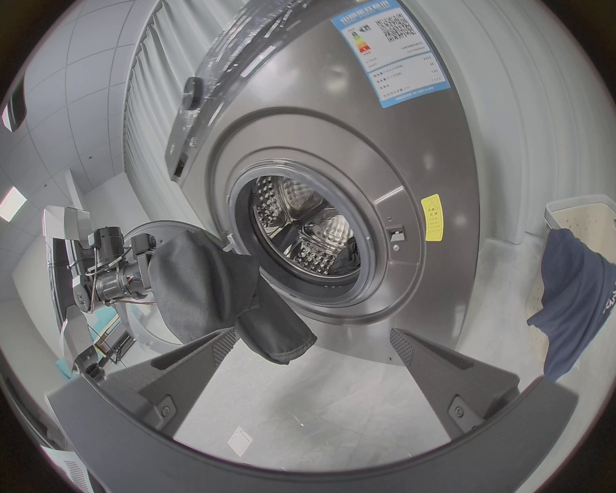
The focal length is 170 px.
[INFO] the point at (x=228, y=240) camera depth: 0.428 m
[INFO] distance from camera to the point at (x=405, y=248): 0.197 m
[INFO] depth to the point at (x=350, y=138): 0.153 m
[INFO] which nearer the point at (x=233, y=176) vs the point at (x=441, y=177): The point at (x=441, y=177)
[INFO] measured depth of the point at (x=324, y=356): 0.552 m
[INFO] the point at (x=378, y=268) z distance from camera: 0.239 m
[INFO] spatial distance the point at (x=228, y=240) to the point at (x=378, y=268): 0.377 m
